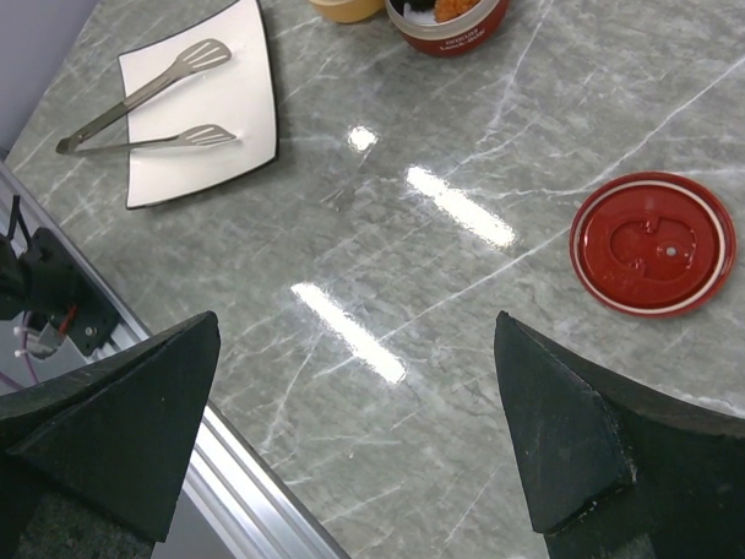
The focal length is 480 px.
Measured from the fingertips, the red lid near x=653, y=244 is 13.3 inches away.
